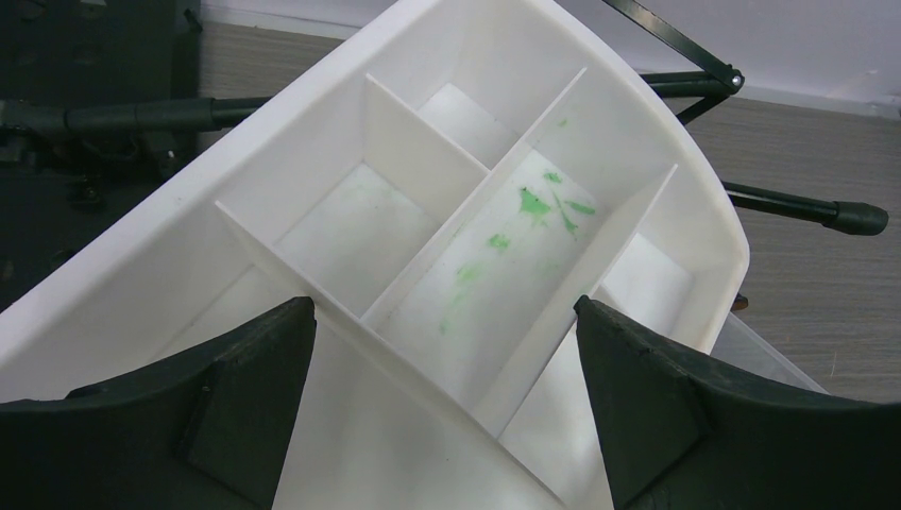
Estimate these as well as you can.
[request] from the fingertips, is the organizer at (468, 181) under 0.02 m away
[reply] no
